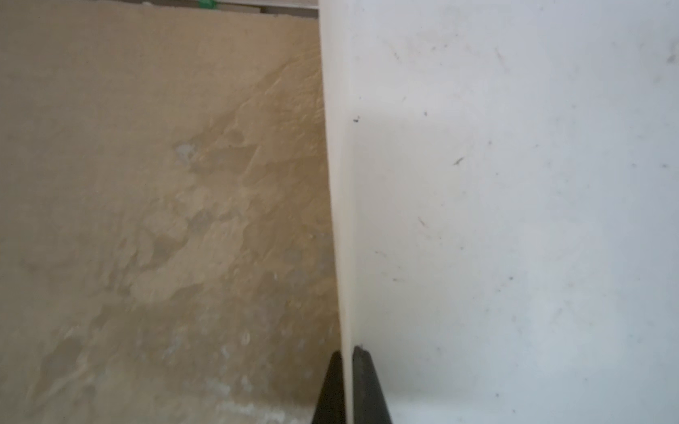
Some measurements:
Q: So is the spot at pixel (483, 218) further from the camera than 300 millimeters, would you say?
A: no
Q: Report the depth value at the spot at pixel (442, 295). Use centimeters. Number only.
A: 10.4
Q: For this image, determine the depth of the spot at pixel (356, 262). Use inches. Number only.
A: 4.4
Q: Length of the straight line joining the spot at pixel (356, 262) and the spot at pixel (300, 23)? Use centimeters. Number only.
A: 10.4
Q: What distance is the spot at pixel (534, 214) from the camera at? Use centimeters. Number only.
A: 10.2
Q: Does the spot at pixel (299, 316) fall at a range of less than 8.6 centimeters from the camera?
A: no
